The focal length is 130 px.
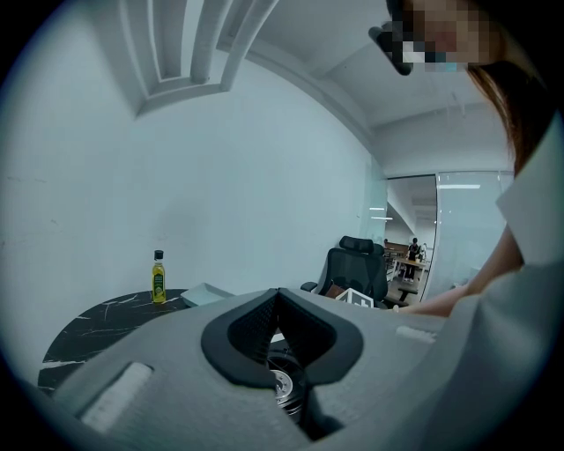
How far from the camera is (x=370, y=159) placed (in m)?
1.78

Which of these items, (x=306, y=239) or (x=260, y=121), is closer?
(x=260, y=121)

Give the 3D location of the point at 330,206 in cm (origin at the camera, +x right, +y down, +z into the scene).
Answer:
(51.9, -17.9, 129.9)

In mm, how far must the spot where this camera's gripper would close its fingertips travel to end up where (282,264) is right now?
996

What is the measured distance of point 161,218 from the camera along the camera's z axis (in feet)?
2.06

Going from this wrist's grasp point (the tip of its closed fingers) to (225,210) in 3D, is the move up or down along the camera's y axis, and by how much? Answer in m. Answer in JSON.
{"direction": "up", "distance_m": 0.143}

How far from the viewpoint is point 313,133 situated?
113.7 centimetres

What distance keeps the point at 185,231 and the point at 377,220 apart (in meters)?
2.48

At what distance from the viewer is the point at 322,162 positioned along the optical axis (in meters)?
1.21

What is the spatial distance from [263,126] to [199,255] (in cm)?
103.3

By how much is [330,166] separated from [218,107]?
1.14m

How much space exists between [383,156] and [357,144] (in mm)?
1145

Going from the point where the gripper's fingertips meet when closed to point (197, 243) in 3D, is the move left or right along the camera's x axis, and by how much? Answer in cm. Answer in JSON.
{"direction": "left", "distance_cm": 50.9}

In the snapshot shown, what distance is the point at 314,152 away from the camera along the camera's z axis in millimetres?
1150

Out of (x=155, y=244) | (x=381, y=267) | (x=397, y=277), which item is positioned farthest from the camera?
(x=397, y=277)

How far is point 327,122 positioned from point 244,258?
5.347 feet

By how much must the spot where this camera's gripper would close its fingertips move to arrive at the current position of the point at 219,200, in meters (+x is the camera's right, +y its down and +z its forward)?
(-0.381, -0.203, 0.684)

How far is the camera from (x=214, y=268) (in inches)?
31.65

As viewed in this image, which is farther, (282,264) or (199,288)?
(282,264)

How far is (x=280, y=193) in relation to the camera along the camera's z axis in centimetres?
100.4

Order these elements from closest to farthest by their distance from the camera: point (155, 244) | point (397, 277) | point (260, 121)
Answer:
point (155, 244) < point (260, 121) < point (397, 277)

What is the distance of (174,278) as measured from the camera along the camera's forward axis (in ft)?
2.21

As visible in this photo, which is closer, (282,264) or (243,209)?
(243,209)

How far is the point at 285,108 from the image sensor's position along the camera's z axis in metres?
0.97

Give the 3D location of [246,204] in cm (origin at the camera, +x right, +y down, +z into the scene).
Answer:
(-22.1, -13.1, 88.1)

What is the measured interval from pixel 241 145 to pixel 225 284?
96.9cm

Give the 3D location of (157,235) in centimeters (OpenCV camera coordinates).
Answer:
(-71.5, 6.8, 62.0)
